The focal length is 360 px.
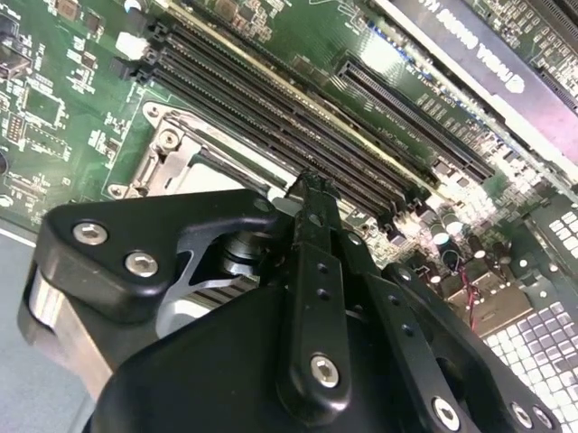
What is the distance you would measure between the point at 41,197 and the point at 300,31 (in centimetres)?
17.0

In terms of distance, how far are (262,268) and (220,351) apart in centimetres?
4.7

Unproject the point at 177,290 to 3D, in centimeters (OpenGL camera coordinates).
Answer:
(-2.8, -1.9, -9.1)

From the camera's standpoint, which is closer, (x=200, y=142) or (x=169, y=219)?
(x=169, y=219)

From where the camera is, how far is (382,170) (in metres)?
0.178

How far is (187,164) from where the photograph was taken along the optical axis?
176 mm

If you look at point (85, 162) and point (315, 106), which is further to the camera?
point (85, 162)

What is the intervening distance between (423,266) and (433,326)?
0.368ft

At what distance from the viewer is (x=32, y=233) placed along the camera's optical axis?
220 mm

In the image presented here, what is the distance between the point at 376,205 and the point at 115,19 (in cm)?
14.6

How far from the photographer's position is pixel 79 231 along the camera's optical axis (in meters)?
0.070

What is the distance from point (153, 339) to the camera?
0.069 metres

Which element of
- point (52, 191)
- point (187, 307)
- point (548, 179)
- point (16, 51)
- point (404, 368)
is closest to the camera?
point (404, 368)

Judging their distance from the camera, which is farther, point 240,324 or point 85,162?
point 85,162

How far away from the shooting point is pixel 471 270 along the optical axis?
0.209 meters

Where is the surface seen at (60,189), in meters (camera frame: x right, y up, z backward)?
(-0.127, 0.014, -0.198)

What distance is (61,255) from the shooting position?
0.065m

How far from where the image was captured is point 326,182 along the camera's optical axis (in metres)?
0.152

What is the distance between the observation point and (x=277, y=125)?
0.166 metres

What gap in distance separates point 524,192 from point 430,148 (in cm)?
5.9

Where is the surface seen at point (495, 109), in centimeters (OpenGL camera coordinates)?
(5.2, 2.6, -8.9)

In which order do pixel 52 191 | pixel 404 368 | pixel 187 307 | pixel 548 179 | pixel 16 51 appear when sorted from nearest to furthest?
pixel 404 368
pixel 16 51
pixel 548 179
pixel 52 191
pixel 187 307

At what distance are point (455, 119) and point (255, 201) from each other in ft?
0.354
